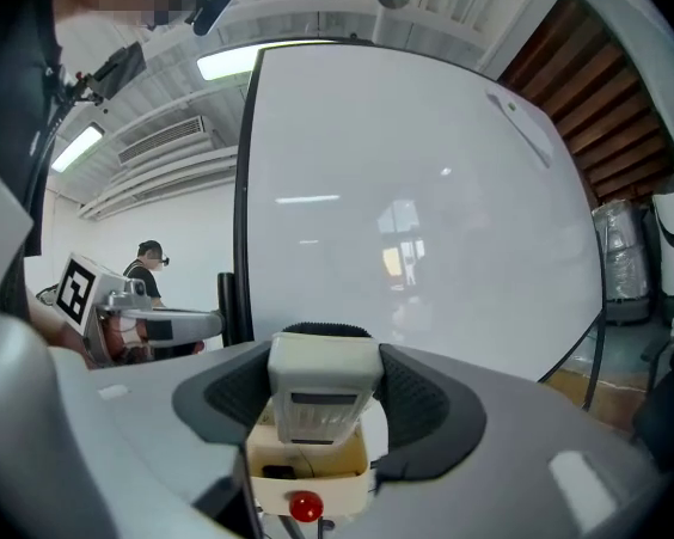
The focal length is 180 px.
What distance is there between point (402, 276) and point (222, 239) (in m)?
2.29

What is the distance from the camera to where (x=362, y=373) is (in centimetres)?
7.4

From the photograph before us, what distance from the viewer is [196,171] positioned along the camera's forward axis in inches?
65.39

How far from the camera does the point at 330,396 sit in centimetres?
7.7

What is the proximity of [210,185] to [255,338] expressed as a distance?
8.891 feet

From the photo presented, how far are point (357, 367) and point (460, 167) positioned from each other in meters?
0.36

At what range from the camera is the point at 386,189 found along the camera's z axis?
0.797ft

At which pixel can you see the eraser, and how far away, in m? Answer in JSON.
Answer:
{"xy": [322, 392], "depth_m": 0.075}

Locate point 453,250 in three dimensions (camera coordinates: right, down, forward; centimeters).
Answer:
(17.5, -2.7, 24.6)

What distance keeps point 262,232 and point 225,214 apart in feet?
7.54

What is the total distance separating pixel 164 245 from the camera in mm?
1834

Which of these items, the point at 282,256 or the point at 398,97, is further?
the point at 398,97

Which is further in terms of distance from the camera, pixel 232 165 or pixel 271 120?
pixel 232 165

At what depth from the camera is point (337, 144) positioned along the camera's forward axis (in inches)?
9.52

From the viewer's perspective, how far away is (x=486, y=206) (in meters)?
0.26

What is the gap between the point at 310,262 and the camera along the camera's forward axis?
224 mm

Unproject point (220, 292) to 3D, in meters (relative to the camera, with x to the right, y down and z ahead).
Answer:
(-0.144, 0.030, 0.199)

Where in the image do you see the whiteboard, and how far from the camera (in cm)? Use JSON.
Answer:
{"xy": [420, 203], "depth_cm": 24.7}

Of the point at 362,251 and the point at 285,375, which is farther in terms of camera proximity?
the point at 362,251
